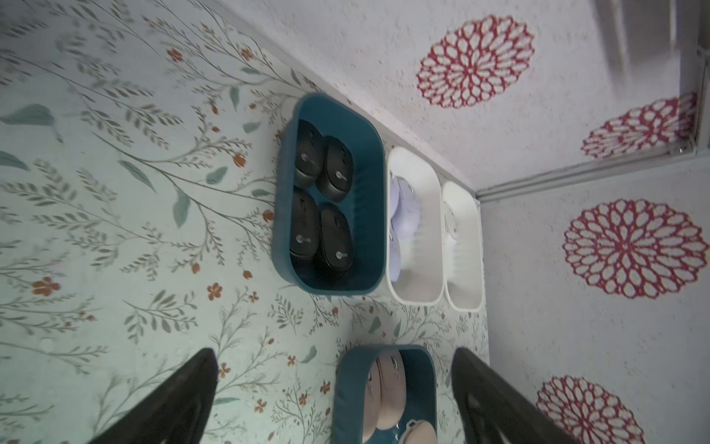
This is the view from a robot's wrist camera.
Query: The small teal bin at pixel <336, 121> to the black mouse at pixel <334, 182>, how far (millimetres)? Answer in a sentence.
Result: A straight line from the small teal bin at pixel <336, 121> to the black mouse at pixel <334, 182> would be 88 mm long.
Query: The black mouse at pixel <334, 182> — how long is it (millimetres)? Answer in a sentence.
Result: The real-world length of the black mouse at pixel <334, 182> comes to approximately 96 mm.
Query: please estimate depth for the small teal bin at pixel <336, 121>
In millimetres, please. Answer in a sentence.
Result: The camera sees the small teal bin at pixel <336, 121> at a depth of 376 mm.
